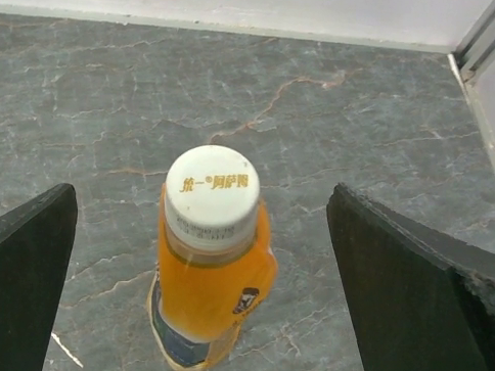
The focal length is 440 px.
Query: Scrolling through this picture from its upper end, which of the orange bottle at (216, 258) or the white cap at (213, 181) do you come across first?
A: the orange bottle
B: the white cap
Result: B
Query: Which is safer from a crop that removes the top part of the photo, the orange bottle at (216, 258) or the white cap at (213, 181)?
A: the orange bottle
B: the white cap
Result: A
